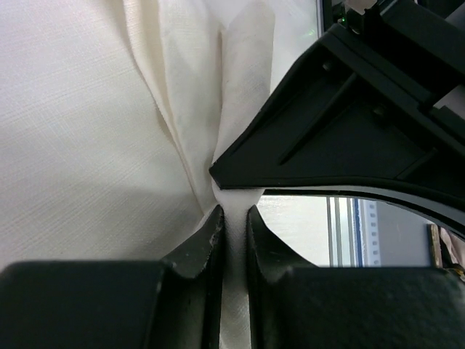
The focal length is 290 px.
1. Looking at this frame, should the TCP go left to align with the cloth seen at <125, 94>?
Yes
2. How far does the hand need to go straight ahead to be even with the cloth seen at <125, 94> in inches? Round it.
Around 1 in
